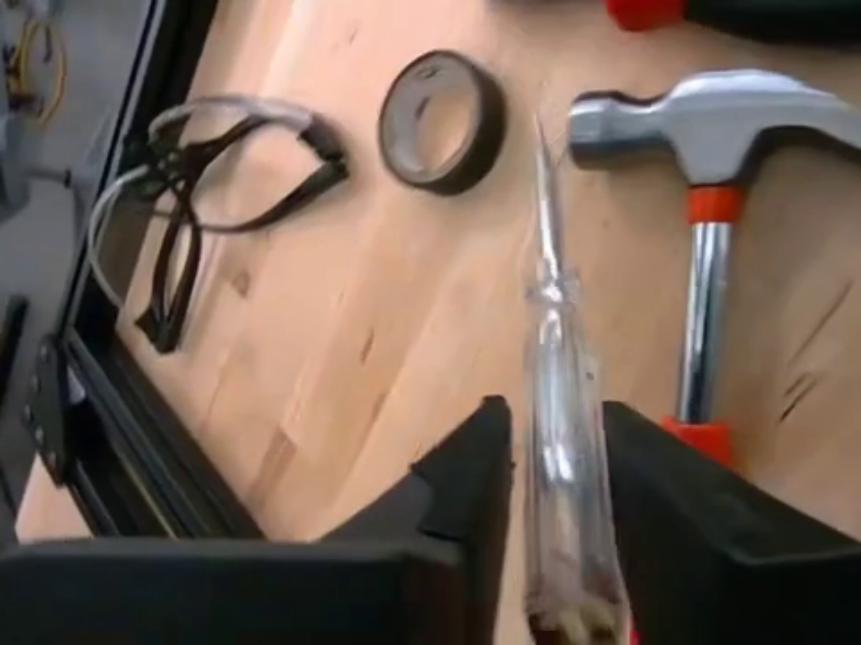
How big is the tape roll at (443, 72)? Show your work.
Actual span ≈ 4.2 cm
Edges: (412, 184), (473, 63)
Span in pixels = √((473 - 412)² + (184 - 63)²) = 136 px
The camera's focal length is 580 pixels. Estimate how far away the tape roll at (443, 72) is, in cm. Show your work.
Depth = focal length · actual span / span in pixels = 580 · 4.2 / 136 = 17.9 cm
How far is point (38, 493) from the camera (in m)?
0.368
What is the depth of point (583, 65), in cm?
16.9
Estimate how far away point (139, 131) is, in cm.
27.1
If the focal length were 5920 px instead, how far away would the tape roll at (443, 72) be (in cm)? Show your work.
Depth = focal length · actual span / span in pixels = 5920 · 4.2 / 136 = 182.8 cm
